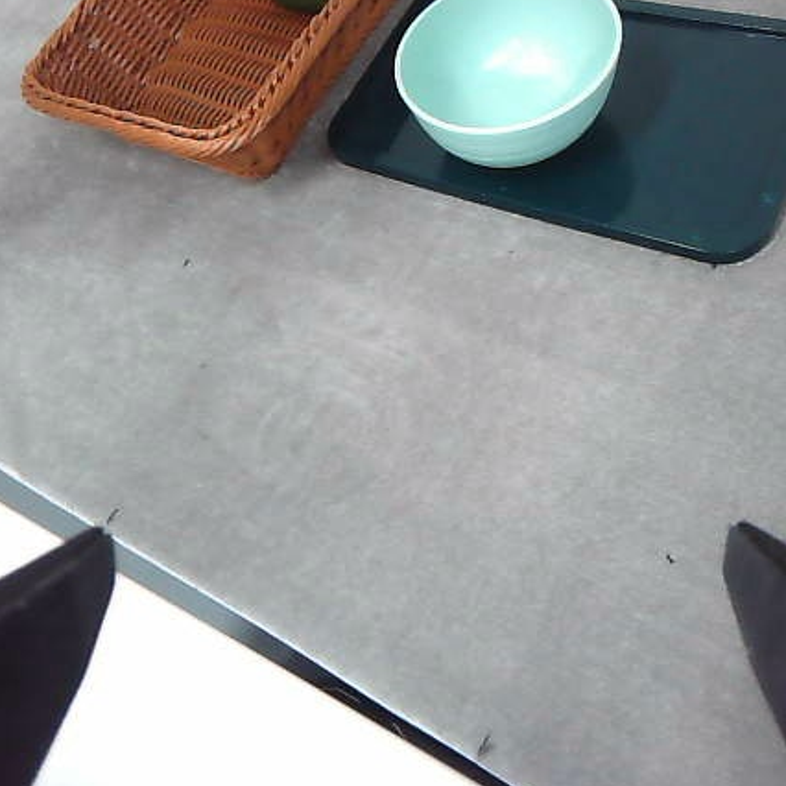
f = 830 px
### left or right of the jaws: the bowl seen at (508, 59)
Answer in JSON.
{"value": "right"}

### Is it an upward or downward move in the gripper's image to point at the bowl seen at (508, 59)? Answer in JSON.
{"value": "up"}

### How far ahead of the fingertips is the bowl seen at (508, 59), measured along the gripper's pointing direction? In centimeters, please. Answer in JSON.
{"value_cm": 41.3}

